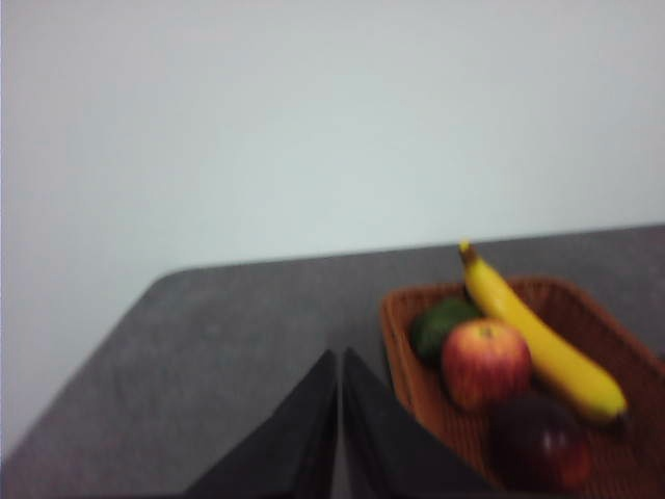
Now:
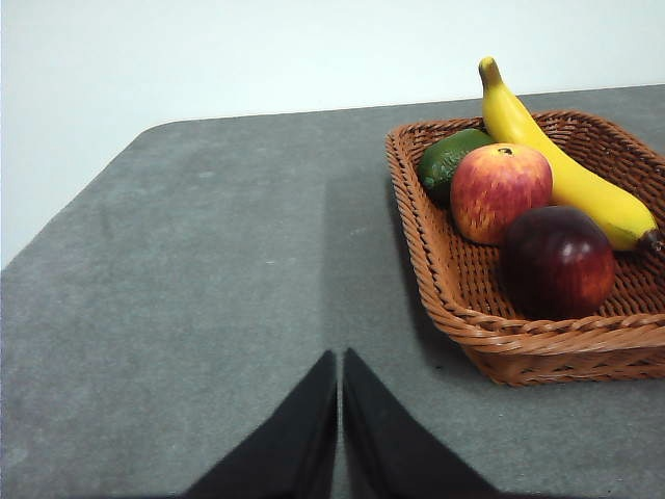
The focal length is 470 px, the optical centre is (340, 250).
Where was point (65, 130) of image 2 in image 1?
[82, 278]
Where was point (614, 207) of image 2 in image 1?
[587, 385]
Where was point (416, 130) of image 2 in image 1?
[406, 297]
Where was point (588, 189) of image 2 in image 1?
[563, 365]
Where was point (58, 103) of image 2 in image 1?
[78, 255]
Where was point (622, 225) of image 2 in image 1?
[596, 404]
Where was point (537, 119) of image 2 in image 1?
[515, 287]
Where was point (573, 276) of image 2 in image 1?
[553, 466]
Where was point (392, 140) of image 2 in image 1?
[385, 309]
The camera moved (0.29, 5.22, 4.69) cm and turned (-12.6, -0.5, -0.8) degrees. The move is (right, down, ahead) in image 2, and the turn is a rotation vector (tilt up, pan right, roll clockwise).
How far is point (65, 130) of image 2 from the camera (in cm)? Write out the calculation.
In image 1: (82, 278)
Lens distortion: small
Without the rotation = (82, 278) rotated by (12.6, 0.5, 0.8) degrees = (85, 170)
Parallax in y = 170 - 130 = 40 px
Pixels from centre = 170 - 250 = -80 px
Depth = (focal length · move down - pixels from centre · move ahead) / parallax = (470 · 5.22 - (-80) · 4.69) / 40 = (2453.4 - (-375.2)) / 40 = 2828.6 / 40 = 70.7 cm
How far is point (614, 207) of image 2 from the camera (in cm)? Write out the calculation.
In image 1: (587, 385)
Lens distortion: small
Without the rotation = (587, 385) rotated by (12.6, 0.5, 0.8) degrees = (582, 282)
Parallax in y = 282 - 207 = 75 px
Pixels from centre = 282 - 250 = 32 px
Depth = (focal length · move down - pixels from centre · move ahead) / parallax = (470 · 5.22 - 32 · 4.69) / 75 = (2453.4 - 150.08) / 75 = 2303.32 / 75 = 30.7 cm
